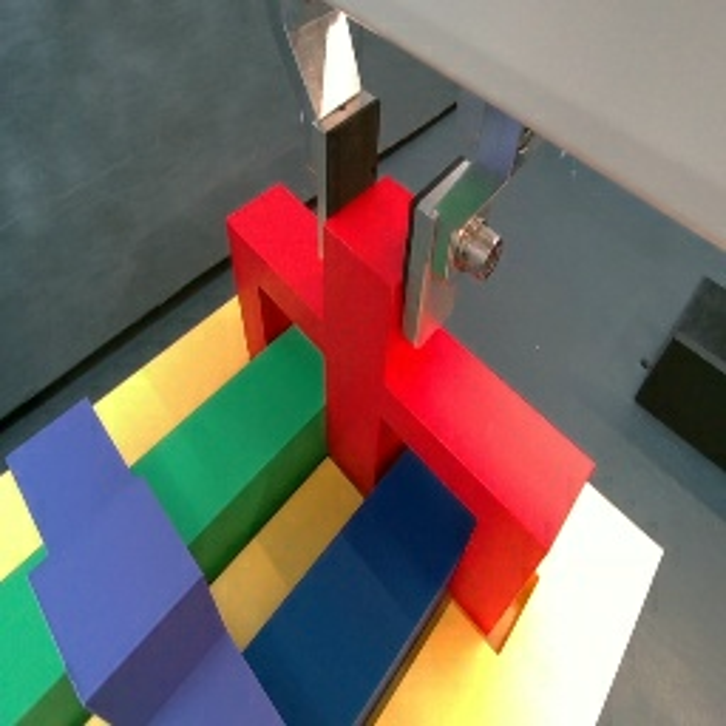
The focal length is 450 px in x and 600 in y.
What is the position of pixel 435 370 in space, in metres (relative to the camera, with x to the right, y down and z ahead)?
(0.028, 0.001, 0.152)

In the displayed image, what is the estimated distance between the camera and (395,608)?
0.496 feet

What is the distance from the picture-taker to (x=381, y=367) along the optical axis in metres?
0.146

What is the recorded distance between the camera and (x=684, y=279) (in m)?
0.373

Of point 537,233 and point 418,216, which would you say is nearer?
point 418,216

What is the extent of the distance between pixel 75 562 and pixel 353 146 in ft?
0.368

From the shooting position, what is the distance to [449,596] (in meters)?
0.183

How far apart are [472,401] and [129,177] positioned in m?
0.278

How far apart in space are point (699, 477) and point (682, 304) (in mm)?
130

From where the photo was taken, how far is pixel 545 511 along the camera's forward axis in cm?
12.9

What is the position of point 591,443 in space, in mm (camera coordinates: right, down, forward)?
(154, 38, 287)

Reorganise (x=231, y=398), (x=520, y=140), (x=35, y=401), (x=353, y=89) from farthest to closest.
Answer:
(x=35, y=401), (x=231, y=398), (x=353, y=89), (x=520, y=140)

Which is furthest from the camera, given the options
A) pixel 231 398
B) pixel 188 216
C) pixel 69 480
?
pixel 188 216

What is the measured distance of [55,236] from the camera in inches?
11.26

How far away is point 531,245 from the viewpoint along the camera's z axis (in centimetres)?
38.7

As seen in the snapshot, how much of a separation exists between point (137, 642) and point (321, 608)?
6.4 cm

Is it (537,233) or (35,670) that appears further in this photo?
(537,233)

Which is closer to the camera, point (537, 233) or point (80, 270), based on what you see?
point (80, 270)

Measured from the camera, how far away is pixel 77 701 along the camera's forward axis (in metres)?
0.149

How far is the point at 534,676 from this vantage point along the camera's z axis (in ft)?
0.550

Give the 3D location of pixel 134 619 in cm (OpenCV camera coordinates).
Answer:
(-5.2, 4.5, 10.4)

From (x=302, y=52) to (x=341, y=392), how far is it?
3.60 inches

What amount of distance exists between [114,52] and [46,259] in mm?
119
